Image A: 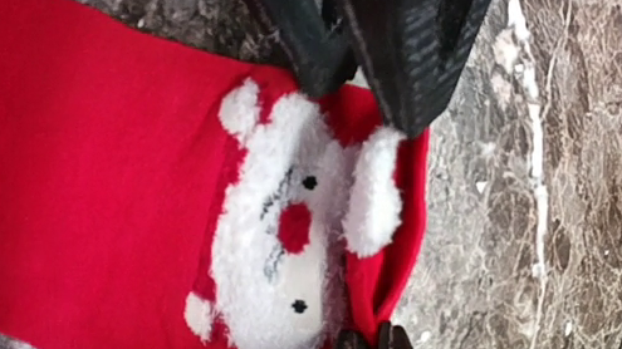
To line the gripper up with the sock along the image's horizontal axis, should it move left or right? left
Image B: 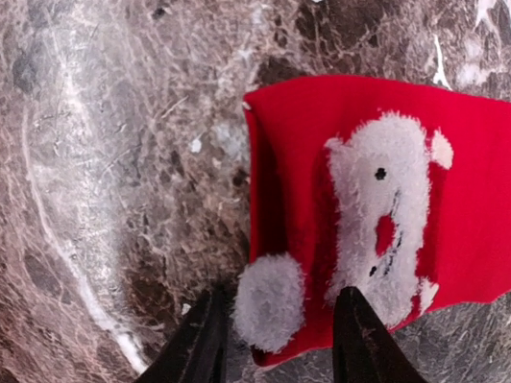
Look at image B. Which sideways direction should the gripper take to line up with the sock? right
